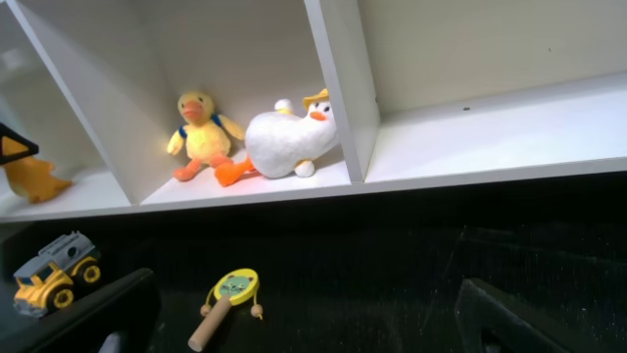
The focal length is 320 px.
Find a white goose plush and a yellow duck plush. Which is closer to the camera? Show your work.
White goose plush: pixel (290, 138), depth ≈ 34.9 cm
Yellow duck plush: pixel (203, 136), depth ≈ 46.7 cm
Comparison: 34.9 < 46.7
Closer to the camera: white goose plush
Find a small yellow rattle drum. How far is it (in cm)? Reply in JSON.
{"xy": [233, 289], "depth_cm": 34.1}
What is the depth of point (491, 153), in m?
0.303
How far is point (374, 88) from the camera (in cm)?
44.8
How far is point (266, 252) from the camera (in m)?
0.409
